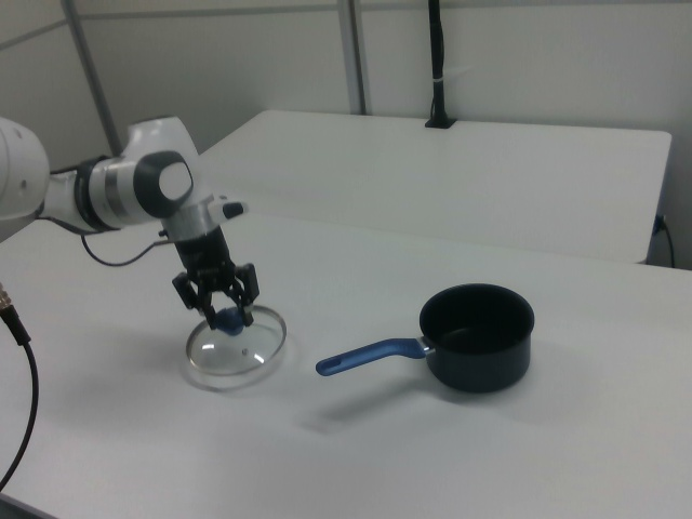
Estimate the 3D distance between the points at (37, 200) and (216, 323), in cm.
45.1
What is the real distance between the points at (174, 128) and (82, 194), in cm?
15.8
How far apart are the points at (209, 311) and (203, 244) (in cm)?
13.9
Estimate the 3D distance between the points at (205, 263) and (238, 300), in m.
0.08
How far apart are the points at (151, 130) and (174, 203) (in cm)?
11.1
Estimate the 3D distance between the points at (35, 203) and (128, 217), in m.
0.19
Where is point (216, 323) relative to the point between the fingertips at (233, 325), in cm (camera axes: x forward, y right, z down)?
1.0, -2.9, -0.3
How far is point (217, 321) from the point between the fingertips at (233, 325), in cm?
3.1
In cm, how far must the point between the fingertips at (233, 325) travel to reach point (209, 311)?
4.5
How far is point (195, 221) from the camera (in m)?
0.97
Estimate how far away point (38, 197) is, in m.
0.69
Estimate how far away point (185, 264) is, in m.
1.01
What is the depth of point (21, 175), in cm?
65.7
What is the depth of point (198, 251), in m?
0.99
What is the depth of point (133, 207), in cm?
86.4
